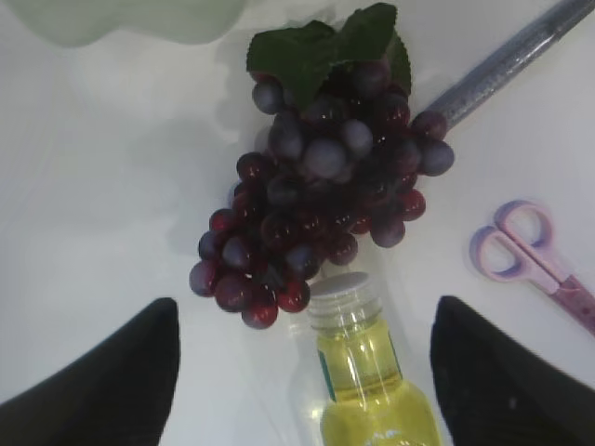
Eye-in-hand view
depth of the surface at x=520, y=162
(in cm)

27 cm

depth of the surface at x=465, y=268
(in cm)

27 cm

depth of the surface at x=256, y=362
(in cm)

28 cm

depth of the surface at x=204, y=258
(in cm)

23 cm

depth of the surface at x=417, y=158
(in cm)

22 cm

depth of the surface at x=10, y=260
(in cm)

27 cm

